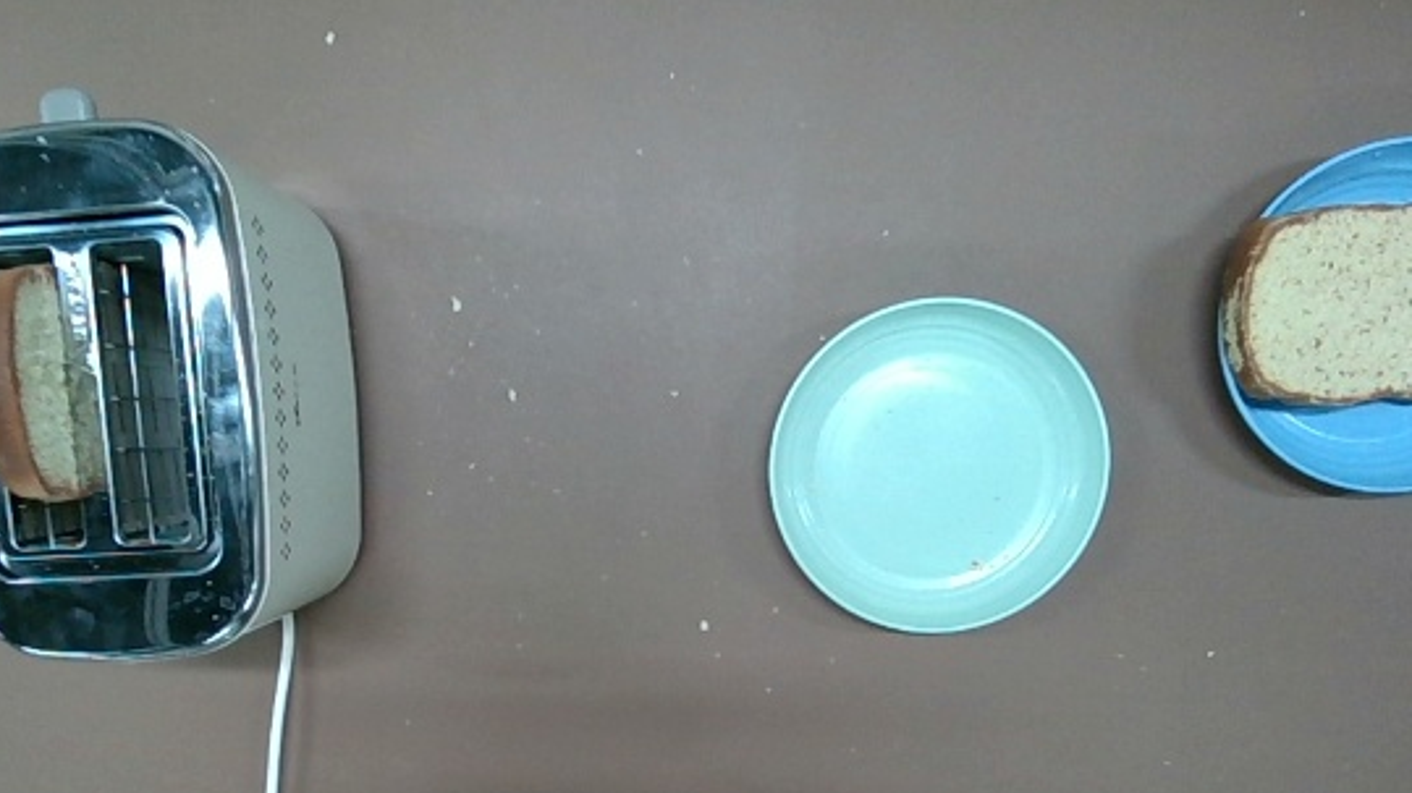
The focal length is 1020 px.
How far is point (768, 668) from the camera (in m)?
0.64
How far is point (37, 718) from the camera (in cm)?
67.9
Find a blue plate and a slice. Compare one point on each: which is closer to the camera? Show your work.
Blue plate: at (1355, 446), depth ≈ 59.1 cm
Slice: at (35, 383), depth ≈ 43.0 cm
Compare the depths: 43.0 < 59.1
Closer: slice
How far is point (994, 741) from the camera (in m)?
0.64
